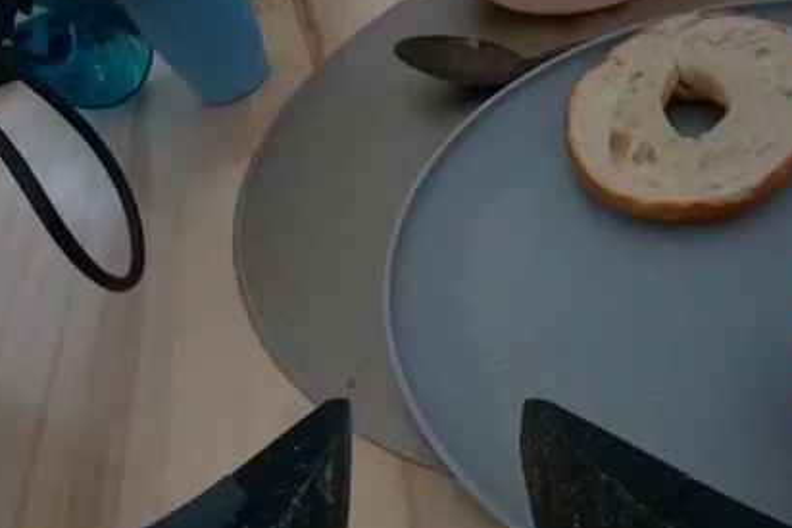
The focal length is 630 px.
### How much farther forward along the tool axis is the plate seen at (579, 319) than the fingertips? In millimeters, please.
Still 114 mm.

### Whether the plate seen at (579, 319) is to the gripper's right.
Yes.

